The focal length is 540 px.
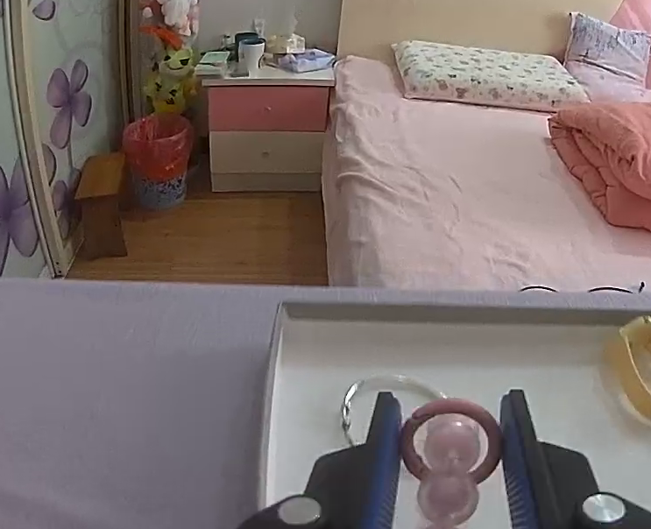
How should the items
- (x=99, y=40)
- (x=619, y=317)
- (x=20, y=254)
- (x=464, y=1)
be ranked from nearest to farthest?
(x=619, y=317) → (x=20, y=254) → (x=99, y=40) → (x=464, y=1)

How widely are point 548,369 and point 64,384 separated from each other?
1.081 feet

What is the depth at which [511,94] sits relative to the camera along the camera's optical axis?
1.655 meters

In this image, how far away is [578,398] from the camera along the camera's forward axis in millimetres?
319

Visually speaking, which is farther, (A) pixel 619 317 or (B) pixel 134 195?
(B) pixel 134 195

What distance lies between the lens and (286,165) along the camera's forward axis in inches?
77.46

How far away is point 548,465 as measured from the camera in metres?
0.081

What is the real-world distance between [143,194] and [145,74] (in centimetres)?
49.5

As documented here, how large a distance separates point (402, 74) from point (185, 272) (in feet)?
3.183

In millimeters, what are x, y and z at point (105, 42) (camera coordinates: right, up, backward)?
(-865, 811, -1787)

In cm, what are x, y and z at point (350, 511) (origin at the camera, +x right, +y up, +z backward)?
(0.3, -3.8, -7.7)

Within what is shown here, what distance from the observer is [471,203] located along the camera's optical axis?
1.158m

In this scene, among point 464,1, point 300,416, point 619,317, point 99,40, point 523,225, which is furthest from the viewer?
point 464,1

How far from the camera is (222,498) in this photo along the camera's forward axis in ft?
0.870

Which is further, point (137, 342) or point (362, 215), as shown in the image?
point (362, 215)

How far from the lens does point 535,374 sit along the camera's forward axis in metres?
0.336

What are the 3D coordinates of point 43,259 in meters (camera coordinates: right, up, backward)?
(-0.889, 0.019, -1.513)

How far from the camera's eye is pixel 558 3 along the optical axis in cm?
186.0

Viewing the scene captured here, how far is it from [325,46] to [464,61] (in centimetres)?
58.7

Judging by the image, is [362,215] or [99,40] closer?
[362,215]

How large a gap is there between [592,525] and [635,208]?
123.2 centimetres

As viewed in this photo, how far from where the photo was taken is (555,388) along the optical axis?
327mm

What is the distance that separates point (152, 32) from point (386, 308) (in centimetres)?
185.6
